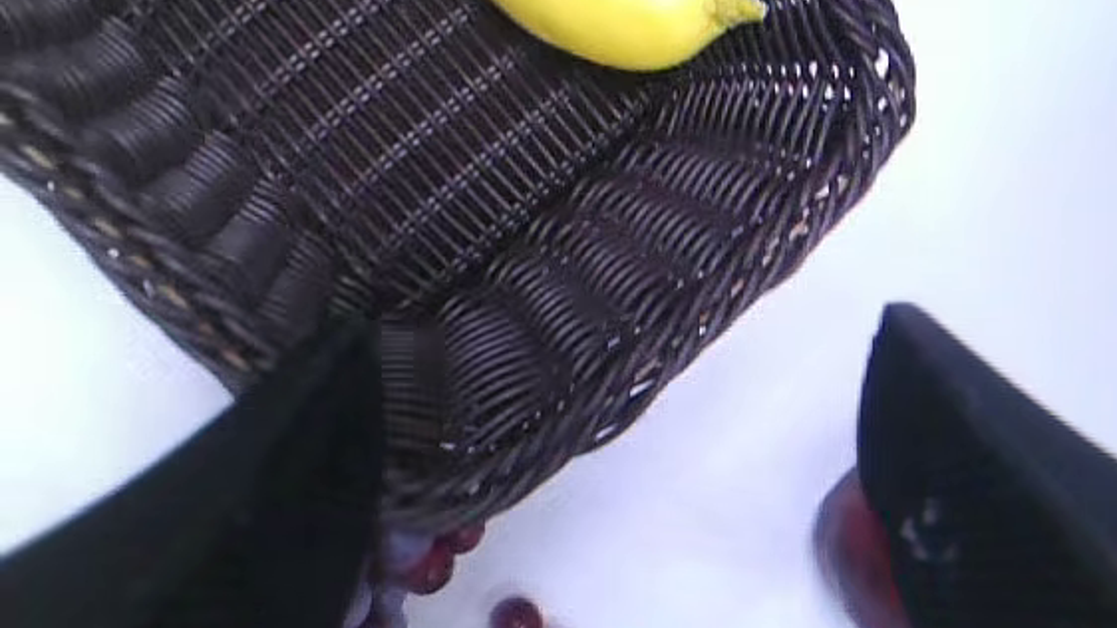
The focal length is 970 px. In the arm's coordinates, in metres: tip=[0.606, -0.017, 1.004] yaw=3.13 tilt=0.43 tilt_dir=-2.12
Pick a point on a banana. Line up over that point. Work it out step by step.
Banana: pixel (617, 6)
Spot straight below the gripper: (484, 234)
Error right in the picture ≈ 0.032 m
Error up in the picture ≈ 0.065 m
Picture right, in the arm's axes = (cos(yaw), sin(yaw)) = (cos(3.13), sin(3.13)) = (-1.000, 0.012)
Picture up, in the arm's axes = (-sin(yaw), cos(yaw)) = (-0.012, -1.000)
Move = error right × picture right + error up × picture up = 0.032 × (-1.000, 0.012) + 0.065 × (-0.012, -1.000) = (-0.033, -0.065) m
Target = tip + move = (0.606, -0.017) + (-0.033, -0.065) = (0.573, -0.082) m
Distance to move = √((-0.033)² + (-0.065)²) = 0.073 m
Already lined up (within 0.02 m)? 0.073 ≥ 0.02, so no
